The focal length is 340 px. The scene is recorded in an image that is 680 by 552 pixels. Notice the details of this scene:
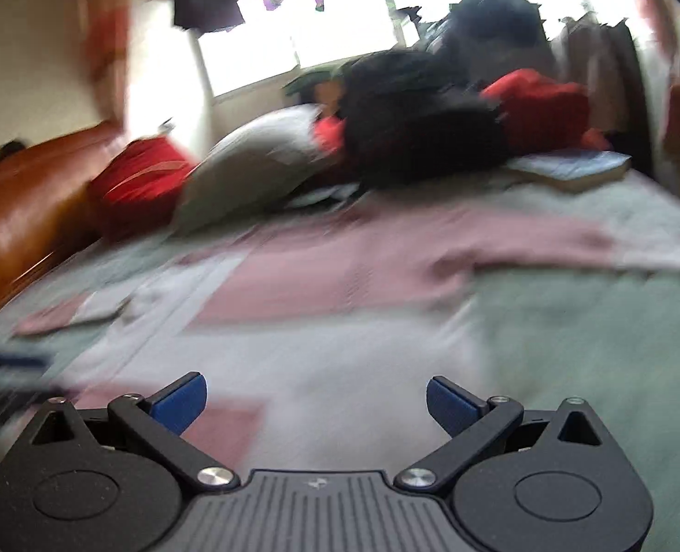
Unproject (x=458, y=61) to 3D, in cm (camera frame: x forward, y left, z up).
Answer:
(140.2, -60.1, 107.4)

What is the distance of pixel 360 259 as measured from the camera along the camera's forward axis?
38.8 cm

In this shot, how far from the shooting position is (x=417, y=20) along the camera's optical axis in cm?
145.6

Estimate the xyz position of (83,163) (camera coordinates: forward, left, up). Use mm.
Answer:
(1262, 1222, 572)

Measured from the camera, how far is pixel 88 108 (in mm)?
1316

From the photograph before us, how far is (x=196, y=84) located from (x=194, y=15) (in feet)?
3.708

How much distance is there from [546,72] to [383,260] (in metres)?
1.824

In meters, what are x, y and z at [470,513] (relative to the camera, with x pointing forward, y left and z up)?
(0.043, -0.022, -0.038)

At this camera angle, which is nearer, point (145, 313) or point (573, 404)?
point (573, 404)

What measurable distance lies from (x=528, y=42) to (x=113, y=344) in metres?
2.066

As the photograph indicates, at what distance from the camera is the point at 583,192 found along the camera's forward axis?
48.2 centimetres

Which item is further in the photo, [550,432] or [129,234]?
[129,234]

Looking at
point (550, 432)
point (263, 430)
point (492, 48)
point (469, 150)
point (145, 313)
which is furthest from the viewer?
point (492, 48)

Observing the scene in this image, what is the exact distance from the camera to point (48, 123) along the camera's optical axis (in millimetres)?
1078

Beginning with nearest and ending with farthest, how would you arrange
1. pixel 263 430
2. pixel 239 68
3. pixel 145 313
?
1. pixel 263 430
2. pixel 145 313
3. pixel 239 68

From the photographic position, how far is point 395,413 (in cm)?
19.1

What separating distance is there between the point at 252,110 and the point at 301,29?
30.46 inches

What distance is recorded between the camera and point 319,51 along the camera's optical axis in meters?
2.211

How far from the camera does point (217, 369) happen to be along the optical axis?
0.267 m

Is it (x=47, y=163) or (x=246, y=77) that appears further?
(x=246, y=77)

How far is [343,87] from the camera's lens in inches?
27.58

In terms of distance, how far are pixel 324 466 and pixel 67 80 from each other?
205.8cm

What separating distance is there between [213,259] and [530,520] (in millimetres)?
539
